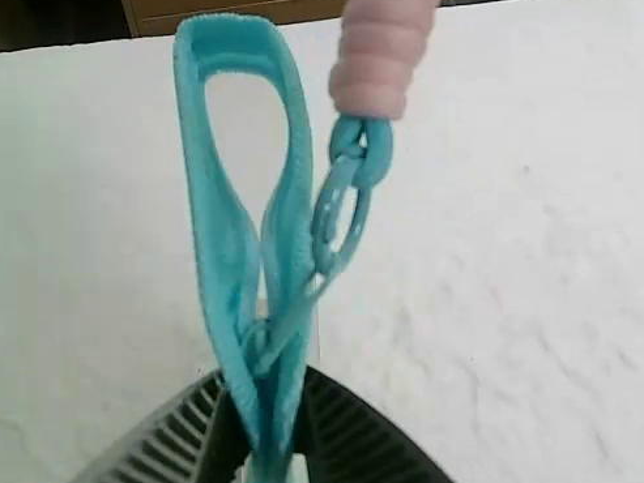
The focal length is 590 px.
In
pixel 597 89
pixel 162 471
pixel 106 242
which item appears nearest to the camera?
pixel 162 471

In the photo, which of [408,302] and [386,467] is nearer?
[386,467]

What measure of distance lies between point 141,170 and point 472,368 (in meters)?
0.215

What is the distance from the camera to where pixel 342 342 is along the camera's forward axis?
0.315m

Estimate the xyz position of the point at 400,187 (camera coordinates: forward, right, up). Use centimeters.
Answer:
(35.8, 4.6, 3.2)

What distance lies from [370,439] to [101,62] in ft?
1.109

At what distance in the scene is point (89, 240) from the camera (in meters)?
0.317

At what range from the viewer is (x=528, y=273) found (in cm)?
34.8

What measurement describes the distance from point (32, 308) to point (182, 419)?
22.8 centimetres

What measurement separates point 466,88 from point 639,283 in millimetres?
156

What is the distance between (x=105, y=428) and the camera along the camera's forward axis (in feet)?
0.919

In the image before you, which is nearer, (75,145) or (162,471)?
(162,471)

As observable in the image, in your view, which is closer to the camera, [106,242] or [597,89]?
[106,242]

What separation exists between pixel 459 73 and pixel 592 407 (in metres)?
0.217

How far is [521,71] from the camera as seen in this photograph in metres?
0.407

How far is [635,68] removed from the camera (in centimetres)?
42.3

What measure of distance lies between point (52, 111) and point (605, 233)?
33.8 cm

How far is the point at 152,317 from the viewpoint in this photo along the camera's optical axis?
306 mm

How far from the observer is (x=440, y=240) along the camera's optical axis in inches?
13.70

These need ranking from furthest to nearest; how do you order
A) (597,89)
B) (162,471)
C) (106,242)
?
(597,89) → (106,242) → (162,471)

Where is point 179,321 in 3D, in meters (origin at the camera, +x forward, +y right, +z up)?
(0.308, -0.075, -0.042)

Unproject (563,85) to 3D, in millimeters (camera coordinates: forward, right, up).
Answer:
(407, 158, 103)

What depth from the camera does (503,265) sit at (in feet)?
1.142
